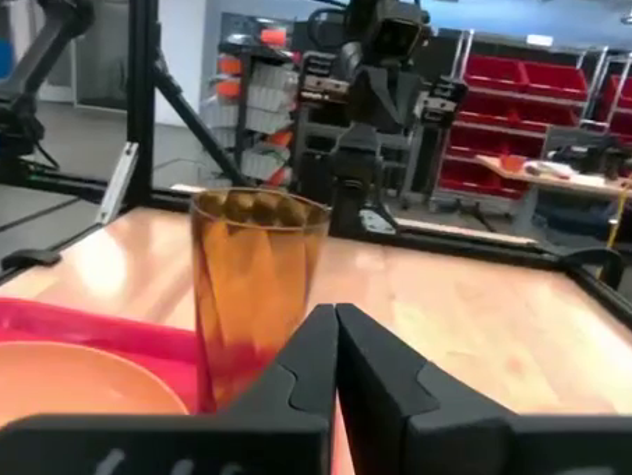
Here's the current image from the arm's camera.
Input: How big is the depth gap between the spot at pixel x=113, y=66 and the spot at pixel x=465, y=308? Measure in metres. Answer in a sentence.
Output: Relative to the camera, the spot at pixel x=113, y=66 is deeper than the spot at pixel x=465, y=308 by 4.45m.
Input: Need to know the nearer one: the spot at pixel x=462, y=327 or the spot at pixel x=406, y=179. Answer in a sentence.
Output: Of the spot at pixel x=462, y=327 and the spot at pixel x=406, y=179, nearest the camera position is the spot at pixel x=462, y=327.
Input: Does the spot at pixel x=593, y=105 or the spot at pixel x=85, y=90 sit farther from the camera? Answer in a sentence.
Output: Given the spot at pixel x=593, y=105 and the spot at pixel x=85, y=90, the farther one from the lens is the spot at pixel x=85, y=90.
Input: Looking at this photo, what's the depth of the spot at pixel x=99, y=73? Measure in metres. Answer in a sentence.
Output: The estimated depth of the spot at pixel x=99, y=73 from the camera is 5.05m.
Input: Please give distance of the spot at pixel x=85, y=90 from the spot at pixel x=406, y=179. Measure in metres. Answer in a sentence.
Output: The actual distance between the spot at pixel x=85, y=90 and the spot at pixel x=406, y=179 is close to 3.79m.
